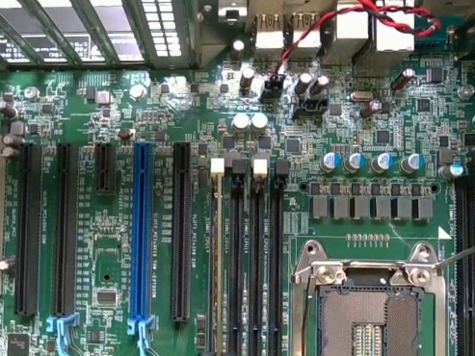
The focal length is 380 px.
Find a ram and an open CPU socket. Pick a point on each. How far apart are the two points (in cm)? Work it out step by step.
Ram: at (217, 274), depth ≈ 19.1 cm
Open CPU socket: at (367, 339), depth ≈ 19.2 cm
Gap across the image ≈ 8.4 cm
Depth gap = 19.2 − 19.1 = 0.1 cm
Total distance = √(gap across the image² + depth gap²) = √(8.4² + 0.1²) = 8.4 cm
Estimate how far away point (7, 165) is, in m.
0.207
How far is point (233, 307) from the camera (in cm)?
19.6
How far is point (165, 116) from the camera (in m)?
0.205
